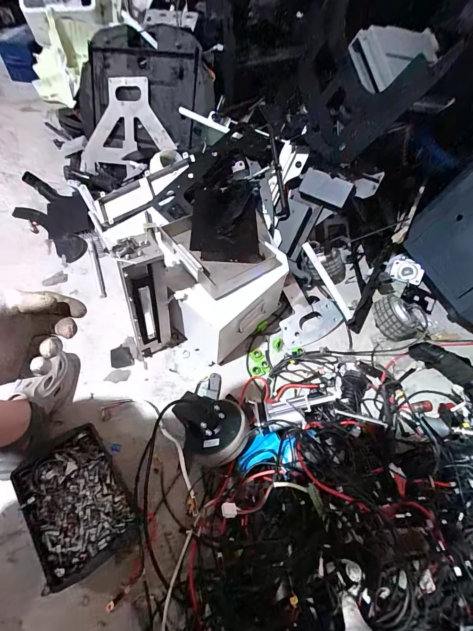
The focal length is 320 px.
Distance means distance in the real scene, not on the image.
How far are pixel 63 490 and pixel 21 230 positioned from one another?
0.884 meters

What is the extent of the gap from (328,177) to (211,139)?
38.8cm

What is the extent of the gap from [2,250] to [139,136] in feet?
1.997

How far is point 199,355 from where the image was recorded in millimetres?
865

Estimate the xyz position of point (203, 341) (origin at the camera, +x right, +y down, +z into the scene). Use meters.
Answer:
(-0.090, 0.071, 0.877)

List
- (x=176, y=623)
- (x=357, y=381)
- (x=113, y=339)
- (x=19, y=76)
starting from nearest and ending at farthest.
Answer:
1. (x=176, y=623)
2. (x=357, y=381)
3. (x=113, y=339)
4. (x=19, y=76)

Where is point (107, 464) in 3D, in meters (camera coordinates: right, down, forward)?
(-0.270, 0.310, 0.662)

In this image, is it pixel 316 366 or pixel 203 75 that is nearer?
pixel 316 366

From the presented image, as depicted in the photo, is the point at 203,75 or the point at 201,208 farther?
the point at 203,75

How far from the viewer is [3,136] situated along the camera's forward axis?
1296 millimetres

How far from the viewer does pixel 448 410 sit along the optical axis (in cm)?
78.3

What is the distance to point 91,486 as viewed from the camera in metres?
0.629

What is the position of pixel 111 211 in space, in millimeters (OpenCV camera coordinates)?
(-390, -326, 984)

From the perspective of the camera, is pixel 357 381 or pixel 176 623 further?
pixel 357 381

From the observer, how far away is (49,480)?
62.9 cm

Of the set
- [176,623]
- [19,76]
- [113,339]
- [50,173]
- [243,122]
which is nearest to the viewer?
[176,623]

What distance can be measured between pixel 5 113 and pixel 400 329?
182.7 centimetres

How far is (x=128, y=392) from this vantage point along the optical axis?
31.52 inches

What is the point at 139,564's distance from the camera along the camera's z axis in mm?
614

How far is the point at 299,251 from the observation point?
0.982 metres

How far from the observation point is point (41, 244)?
3.492 feet

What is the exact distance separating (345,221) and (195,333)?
2.077 feet

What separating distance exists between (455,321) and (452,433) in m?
0.380
